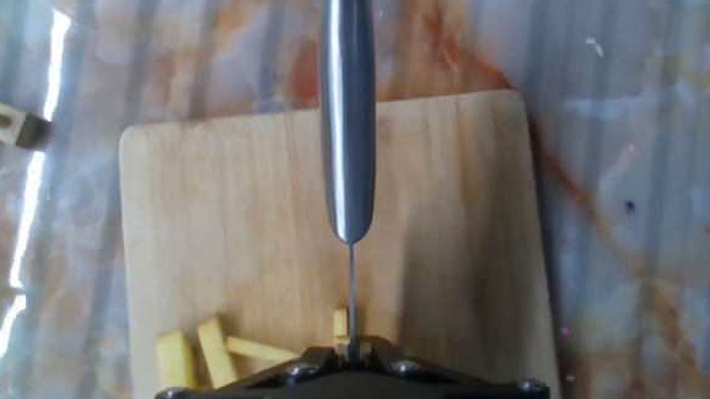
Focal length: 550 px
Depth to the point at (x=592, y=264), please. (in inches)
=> 9.5 inches.
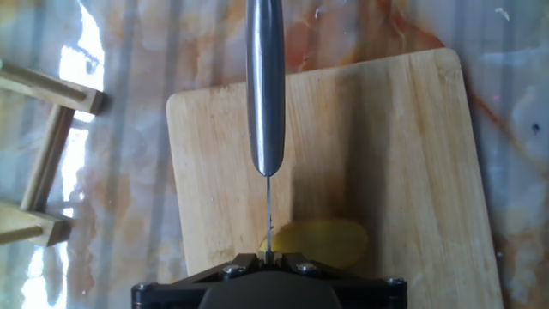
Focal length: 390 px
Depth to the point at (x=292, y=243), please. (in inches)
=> 11.5 inches.
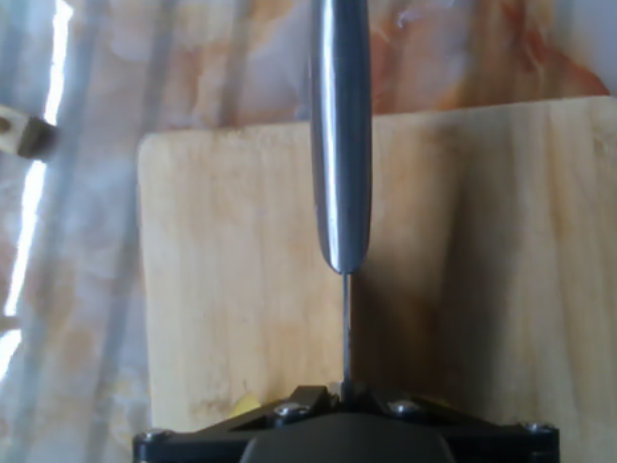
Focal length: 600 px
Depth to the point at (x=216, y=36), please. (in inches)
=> 12.3 inches.
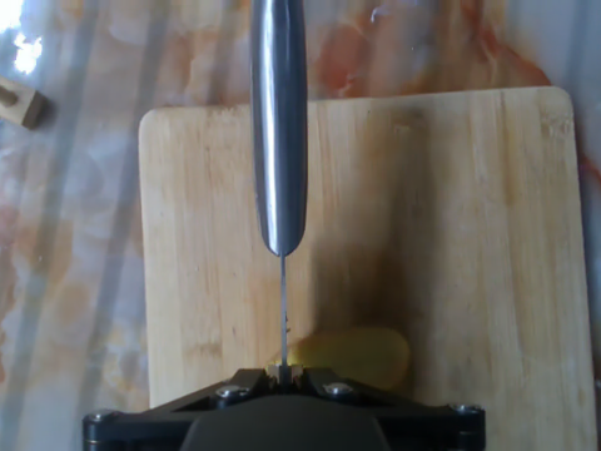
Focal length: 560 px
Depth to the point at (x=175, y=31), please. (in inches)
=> 12.6 inches.
